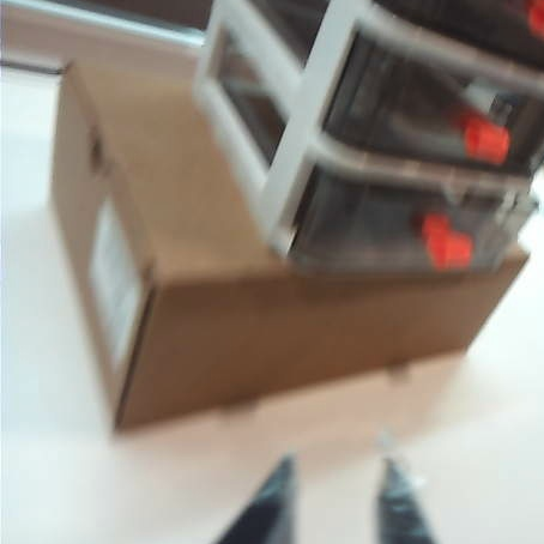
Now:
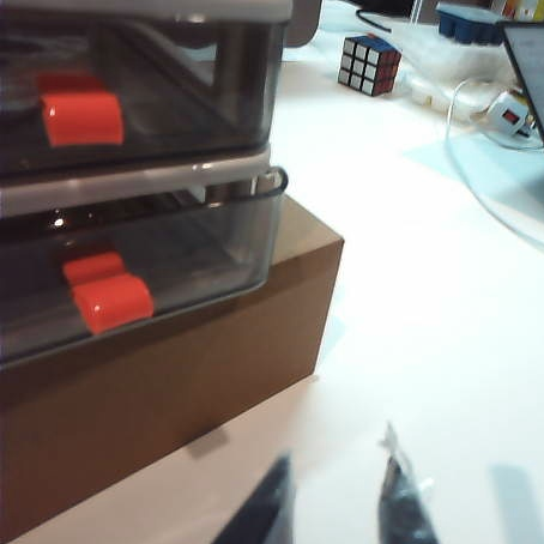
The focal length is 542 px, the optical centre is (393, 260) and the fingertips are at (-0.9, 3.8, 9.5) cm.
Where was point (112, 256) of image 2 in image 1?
[442, 224]
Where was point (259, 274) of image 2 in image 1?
[494, 263]
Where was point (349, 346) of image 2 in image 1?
[491, 341]
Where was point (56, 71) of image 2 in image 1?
[469, 108]
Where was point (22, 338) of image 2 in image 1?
[386, 257]
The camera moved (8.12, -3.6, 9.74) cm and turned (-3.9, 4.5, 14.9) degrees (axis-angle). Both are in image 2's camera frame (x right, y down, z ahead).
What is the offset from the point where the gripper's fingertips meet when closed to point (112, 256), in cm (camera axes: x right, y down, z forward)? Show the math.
In image 1: (442, 224)
Lens distortion: small
Corrected for the turn = (442, 224) rotated by (3.9, -4.5, -14.9) degrees = (384, 181)
Shift in x = 384 - 112 = 272 px
Pixels from centre = 384 - 393 = -9 px
Depth = (focal length * move right - pixels from centre * move ahead) / shift = (542 * 8.12 - (-9) * 9.74) / 272 = (4401.04 - (-87.66)) / 272 = 4488.7 / 272 = 16.5 cm
Right of the camera = (x - centre x) * depth / focal length = (112 - 393) * 16.5 / 542 = -8.6 cm
Down from the camera = (y - centre y) * depth / focal length = (256 - 260) * 16.5 / 542 = -0.1 cm
From the fingertips = (right, down, depth) - fingertips = (-8.6, -0.1, 16.5) - (-0.9, 3.8, 9.5) = (-7.7, -3.9, 7.0) cm
Between the fingers? no
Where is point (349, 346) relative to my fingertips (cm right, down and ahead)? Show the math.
In image 1: (491, 341)
Lens distortion: small
Corrected for the turn = (491, 341) rotated by (3.9, -4.5, -14.9) degrees = (460, 281)
Shift in x = 460 - 349 = 111 px
Pixels from centre = 460 - 393 = 67 px
Depth = (focal length * move right - pixels from centre * move ahead) / shift = (542 * 8.12 - 67 * 9.74) / 111 = (4401.04 - 652.58) / 111 = 3748.46 / 111 = 33.8 cm
Right of the camera = (x - centre x) * depth / focal length = (349 - 393) * 33.8 / 542 = -2.7 cm
Down from the camera = (y - centre y) * depth / focal length = (346 - 260) * 33.8 / 542 = 5.4 cm
From the fingertips = (right, down, depth) - fingertips = (-2.7, 5.4, 33.8) - (-0.9, 3.8, 9.5) = (-1.8, 1.6, 24.3) cm
Between the fingers? no
